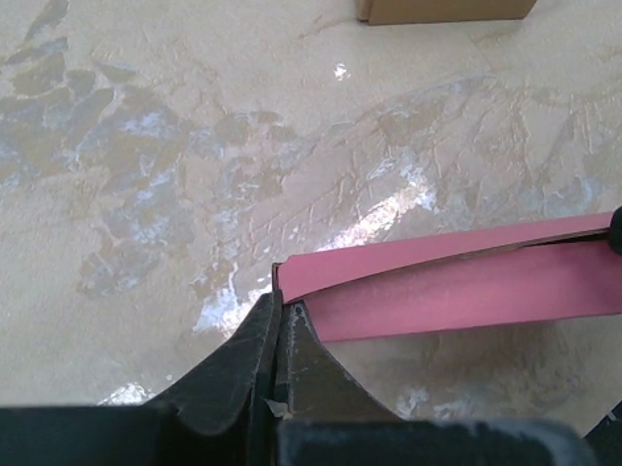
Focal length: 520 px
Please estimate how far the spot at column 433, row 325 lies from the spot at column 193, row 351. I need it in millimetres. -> About 117 mm.
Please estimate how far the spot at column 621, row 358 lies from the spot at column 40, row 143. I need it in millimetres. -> About 295 mm.
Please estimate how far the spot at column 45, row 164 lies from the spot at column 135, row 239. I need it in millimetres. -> About 61 mm.
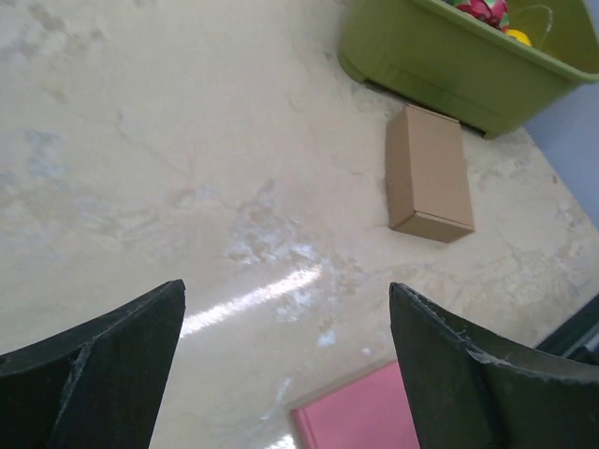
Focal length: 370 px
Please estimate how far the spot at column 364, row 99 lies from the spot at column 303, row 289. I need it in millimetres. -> About 326 mm.
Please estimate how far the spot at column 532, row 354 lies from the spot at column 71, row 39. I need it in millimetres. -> About 552 mm.
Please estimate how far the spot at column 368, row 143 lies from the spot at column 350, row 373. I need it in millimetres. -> About 316 mm.
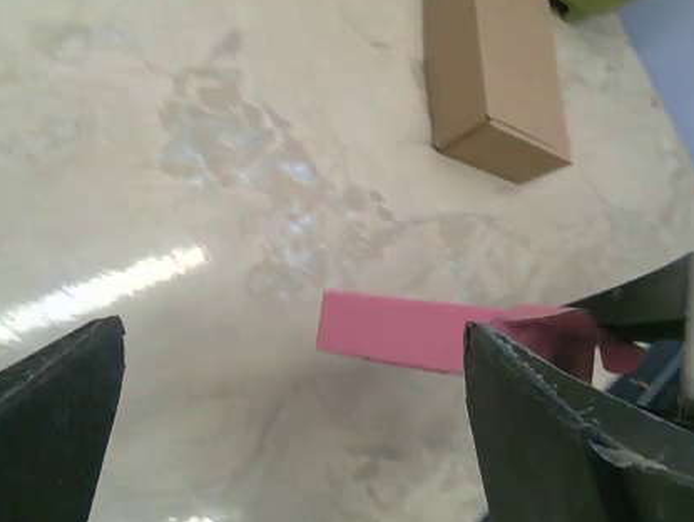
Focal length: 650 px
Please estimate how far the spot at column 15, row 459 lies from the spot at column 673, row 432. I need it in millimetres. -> About 92 mm.
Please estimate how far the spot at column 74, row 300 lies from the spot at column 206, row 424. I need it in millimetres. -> About 87 mm.
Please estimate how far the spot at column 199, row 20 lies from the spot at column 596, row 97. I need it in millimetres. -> About 433 mm.
